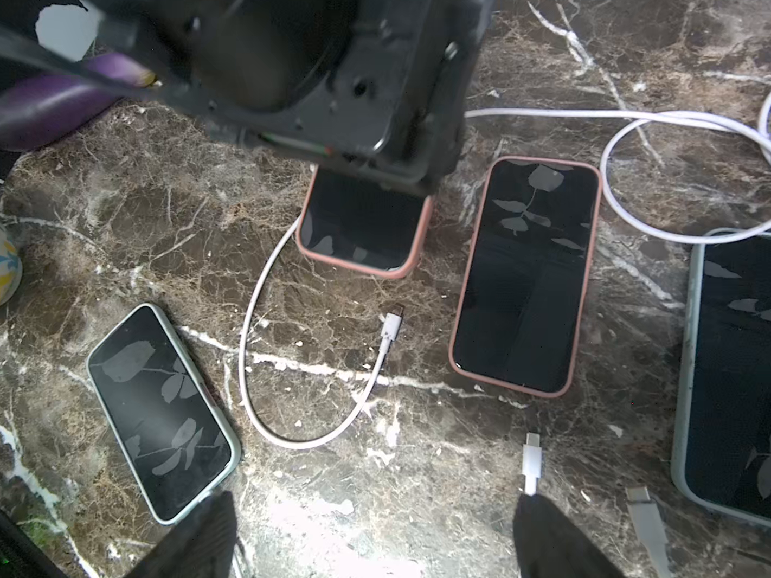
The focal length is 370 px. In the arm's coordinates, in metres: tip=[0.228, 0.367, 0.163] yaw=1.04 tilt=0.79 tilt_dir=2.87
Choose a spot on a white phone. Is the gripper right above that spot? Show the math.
White phone: at (174, 432)
Going straight down, the gripper lands at: (429, 456)
Offset right in the image ≈ -0.185 m
Offset up in the image ≈ 0.011 m
Image right, in the arm's axes = (cos(yaw), sin(yaw)) = (cos(1.04), sin(1.04)) = (0.506, 0.862)
Image up, in the arm's axes = (-sin(yaw), cos(yaw)) = (-0.862, 0.506)
Move = offset right × image right + offset up × image up = -0.185 × (0.506, 0.862) + 0.011 × (-0.862, 0.506) = (-0.103, -0.154) m
Target = tip + move = (0.228, 0.367) + (-0.103, -0.154) = (0.125, 0.213) m
Length of the move = √((-0.103)² + (-0.154)²) = 0.185 m
Lined up (within 0.02 m)? 0.185 ≥ 0.02, so no
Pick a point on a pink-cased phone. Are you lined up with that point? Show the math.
Pink-cased phone: at (550, 161)
Going straight down, the gripper lands at: (429, 456)
Offset right in the image ≈ 0.091 m
Offset up in the image ≈ 0.182 m
Image right, in the arm's axes = (cos(yaw), sin(yaw)) = (cos(1.04), sin(1.04)) = (0.506, 0.862)
Image up, in the arm's axes = (-sin(yaw), cos(yaw)) = (-0.862, 0.506)
Move = offset right × image right + offset up × image up = 0.091 × (0.506, 0.862) + 0.182 × (-0.862, 0.506) = (-0.111, 0.171) m
Target = tip + move = (0.228, 0.367) + (-0.111, 0.171) = (0.117, 0.538) m
Length of the move = √((-0.111)² + 0.171²) = 0.204 m
Lined up (within 0.02 m)? 0.204 ≥ 0.02, so no
